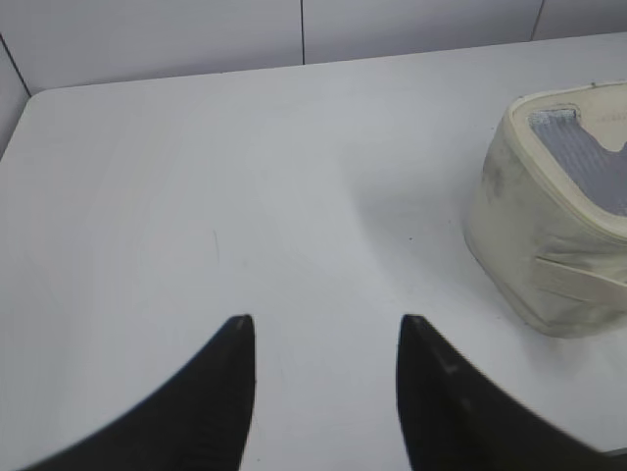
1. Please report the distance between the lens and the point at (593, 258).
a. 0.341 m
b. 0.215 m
a
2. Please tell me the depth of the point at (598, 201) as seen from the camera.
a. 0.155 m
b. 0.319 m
b
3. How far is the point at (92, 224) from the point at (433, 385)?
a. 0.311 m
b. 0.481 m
b
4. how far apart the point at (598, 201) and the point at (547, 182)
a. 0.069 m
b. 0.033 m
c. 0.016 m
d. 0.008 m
b
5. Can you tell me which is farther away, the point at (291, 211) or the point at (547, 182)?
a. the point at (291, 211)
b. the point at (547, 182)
a
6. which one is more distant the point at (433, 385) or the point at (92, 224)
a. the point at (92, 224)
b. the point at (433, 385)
a
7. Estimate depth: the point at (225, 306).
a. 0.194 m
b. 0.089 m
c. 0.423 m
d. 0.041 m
c
